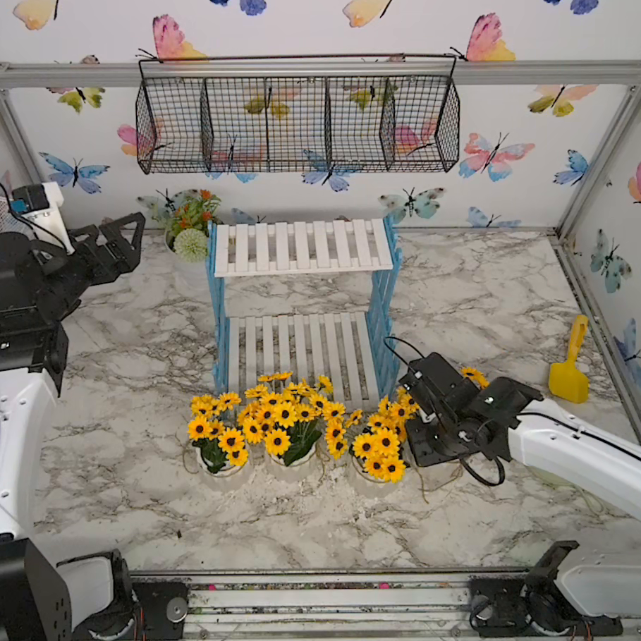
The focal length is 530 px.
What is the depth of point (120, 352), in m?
1.033
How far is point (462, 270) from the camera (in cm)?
116.6
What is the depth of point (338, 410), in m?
0.794
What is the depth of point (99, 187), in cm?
118.3
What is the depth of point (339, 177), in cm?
116.5
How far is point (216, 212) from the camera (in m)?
1.092
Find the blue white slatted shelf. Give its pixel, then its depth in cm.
(316, 301), 111.4 cm
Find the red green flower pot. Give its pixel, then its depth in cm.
(186, 238), 99.3 cm
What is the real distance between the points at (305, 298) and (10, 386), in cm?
68.0
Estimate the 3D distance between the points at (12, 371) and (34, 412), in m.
0.054
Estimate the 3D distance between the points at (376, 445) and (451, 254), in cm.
60.6
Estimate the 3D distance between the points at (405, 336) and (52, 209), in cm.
69.1
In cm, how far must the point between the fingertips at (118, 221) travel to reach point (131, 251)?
7.9
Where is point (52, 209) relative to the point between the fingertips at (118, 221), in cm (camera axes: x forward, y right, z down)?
-10.0, -4.8, -0.3
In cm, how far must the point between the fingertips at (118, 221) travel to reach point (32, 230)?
13.4
